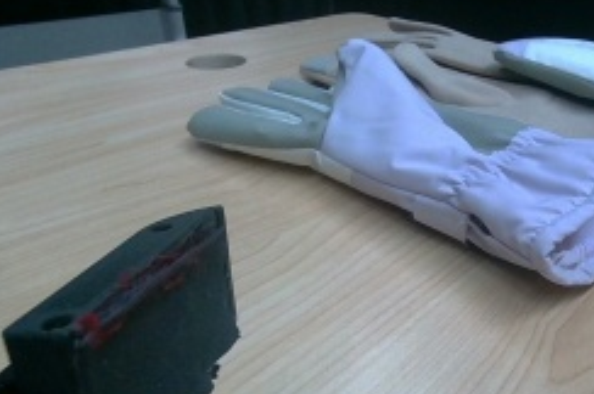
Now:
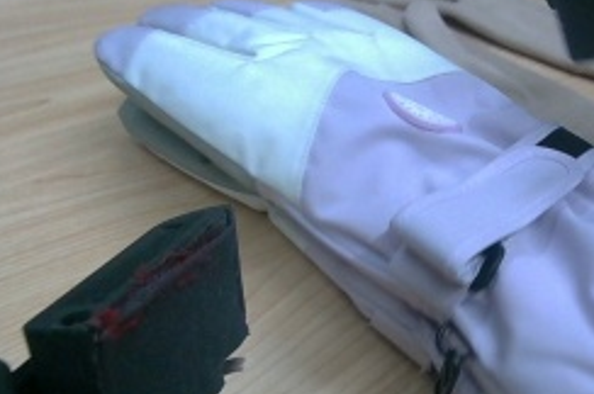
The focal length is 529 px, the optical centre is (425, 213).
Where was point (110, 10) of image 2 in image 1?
[143, 87]
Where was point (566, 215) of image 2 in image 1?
moved
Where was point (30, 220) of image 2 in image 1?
[102, 212]
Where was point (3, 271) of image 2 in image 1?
[86, 244]
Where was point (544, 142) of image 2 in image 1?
moved
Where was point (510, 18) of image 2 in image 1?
[481, 53]
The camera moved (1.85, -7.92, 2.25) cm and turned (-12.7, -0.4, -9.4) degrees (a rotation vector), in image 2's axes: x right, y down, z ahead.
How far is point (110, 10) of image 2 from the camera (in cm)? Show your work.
In image 1: (143, 87)
Lens distortion: small
Without the rotation = (143, 87) rotated by (12.7, 0.4, 9.4) degrees = (158, -95)
Disparity in y = -95 - 10 = -105 px
Pixels from centre = -95 - 213 = -308 px
Depth = (focal length × move down - pixels from centre × move ahead) / disparity = (529 × (-7.92) - (-308) × 2.25) / (-105) = (-4189.68 - (-693)) / (-105) = -3496.68 / (-105) = 33.3 cm
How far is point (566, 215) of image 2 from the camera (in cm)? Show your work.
In image 1: it moved, so can't triangulate
Estimated depth ≈ 16.2 cm
